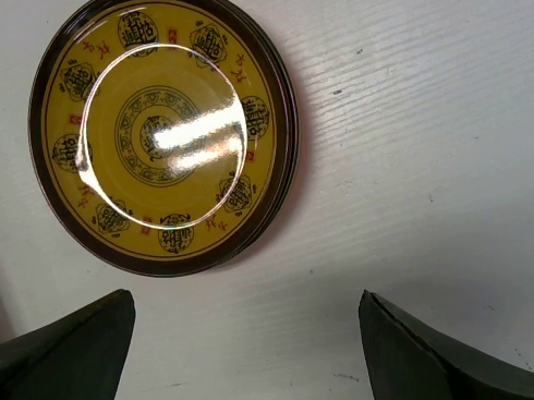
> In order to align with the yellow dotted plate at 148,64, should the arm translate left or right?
Left, that's it.
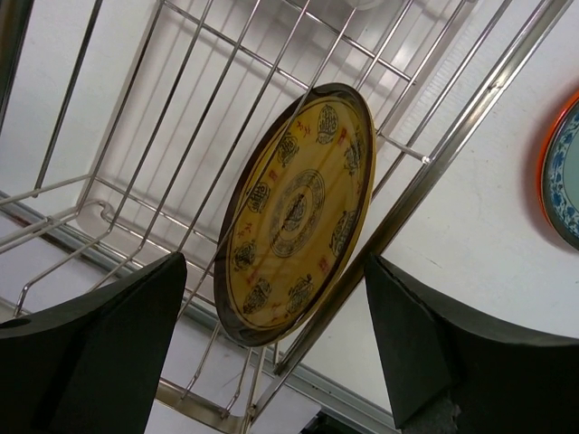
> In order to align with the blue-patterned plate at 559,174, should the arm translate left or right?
Right, that's it.
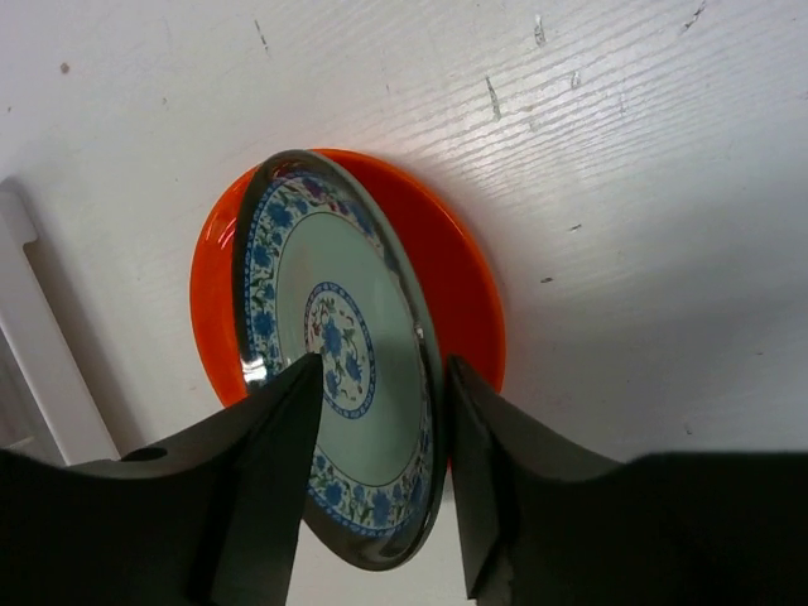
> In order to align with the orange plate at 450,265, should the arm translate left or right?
Right, that's it.
